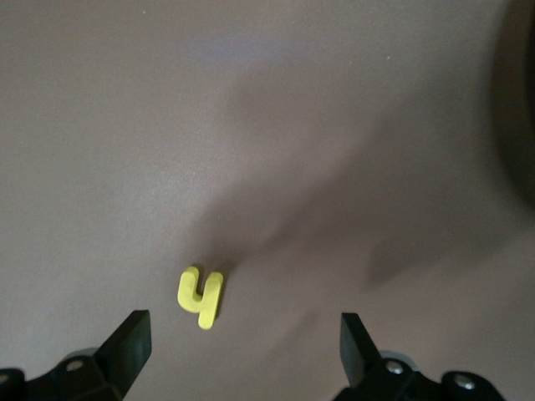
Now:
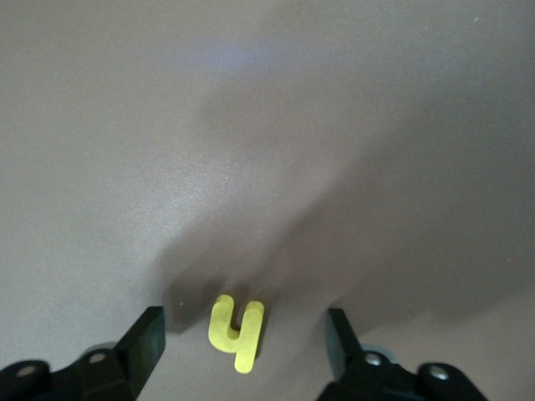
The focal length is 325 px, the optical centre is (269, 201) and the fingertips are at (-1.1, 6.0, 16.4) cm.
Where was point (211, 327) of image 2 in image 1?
[180, 291]
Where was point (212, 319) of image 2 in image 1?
[181, 285]
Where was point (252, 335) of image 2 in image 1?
[212, 298]
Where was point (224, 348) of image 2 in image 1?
[190, 309]
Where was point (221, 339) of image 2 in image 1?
[188, 301]
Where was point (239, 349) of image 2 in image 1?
[202, 309]
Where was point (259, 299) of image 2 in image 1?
[219, 270]
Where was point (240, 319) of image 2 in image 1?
[203, 286]
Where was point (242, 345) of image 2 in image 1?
[204, 306]
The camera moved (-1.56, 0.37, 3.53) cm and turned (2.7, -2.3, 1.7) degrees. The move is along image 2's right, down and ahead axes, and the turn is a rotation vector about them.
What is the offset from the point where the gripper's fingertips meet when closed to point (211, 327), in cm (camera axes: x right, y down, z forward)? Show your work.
In image 1: (180, 291)
Lens distortion: small
Corrected for the turn = (180, 291) rotated by (-2.7, 2.3, -1.7) degrees = (196, 309)
Parallax in y = 309 - 327 = -18 px
Pixels from centre = 309 - 201 = 108 px
Depth = (focal length * move down - pixels from centre * move ahead) / parallax = (325 * 0.37 - 108 * 3.53) / (-18) = (120.25 - 381.24) / (-18) = -260.99 / (-18) = 14.5 cm
Right of the camera = (x - centre x) * depth / focal length = (211 - 269) * 14.5 / 325 = -2.6 cm
Down from the camera = (y - centre y) * depth / focal length = (327 - 201) * 14.5 / 325 = 5.6 cm
Offset = (right, down, depth) - fingertips = (-2.6, 5.6, 14.5) - (-1.1, 6.0, 16.4) = (-1.5, -0.4, -1.9) cm
Between the fingers? yes
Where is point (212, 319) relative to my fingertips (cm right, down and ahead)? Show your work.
In image 1: (181, 285)
Lens distortion: small
Corrected for the turn = (181, 285) rotated by (-2.7, 2.3, -1.7) degrees = (197, 303)
Parallax in y = 303 - 319 = -16 px
Pixels from centre = 303 - 201 = 102 px
Depth = (focal length * move down - pixels from centre * move ahead) / parallax = (325 * 0.37 - 102 * 3.53) / (-16) = (120.25 - 360.06) / (-16) = -239.81 / (-16) = 15.0 cm
Right of the camera = (x - centre x) * depth / focal length = (212 - 269) * 15.0 / 325 = -2.6 cm
Down from the camera = (y - centre y) * depth / focal length = (319 - 201) * 15.0 / 325 = 5.4 cm
Offset = (right, down, depth) - fingertips = (-2.6, 5.4, 15.0) - (-1.1, 6.0, 16.4) = (-1.5, -0.6, -1.4) cm
Between the fingers? yes
